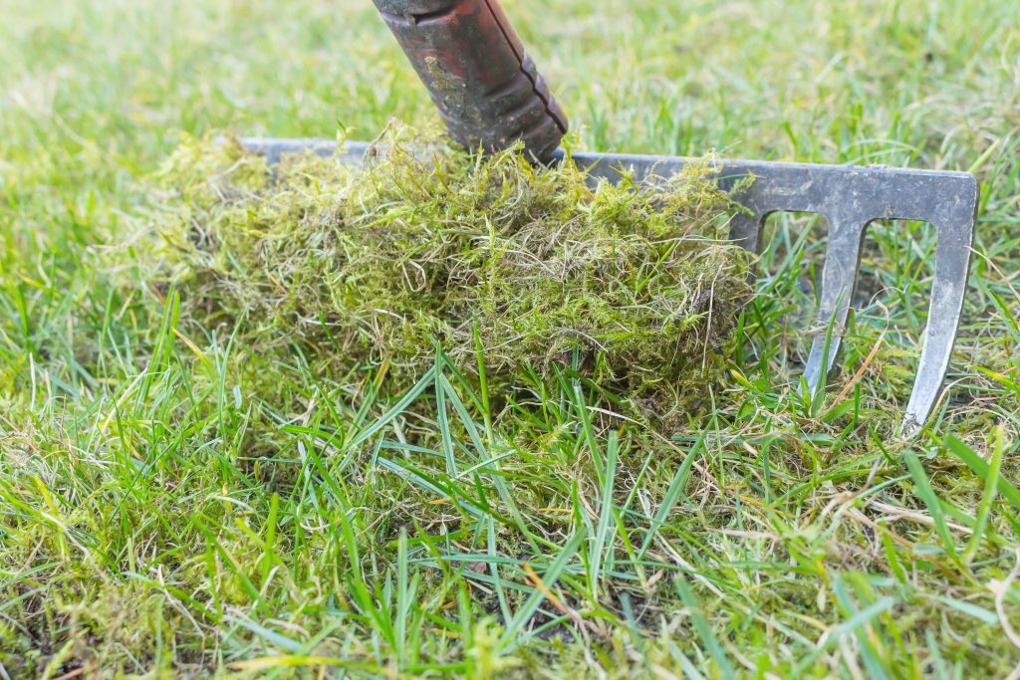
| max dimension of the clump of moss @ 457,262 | 172 mm |
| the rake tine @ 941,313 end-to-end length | 69 mm |
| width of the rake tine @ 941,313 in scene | 9 mm |
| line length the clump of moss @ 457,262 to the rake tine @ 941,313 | 136 mm |
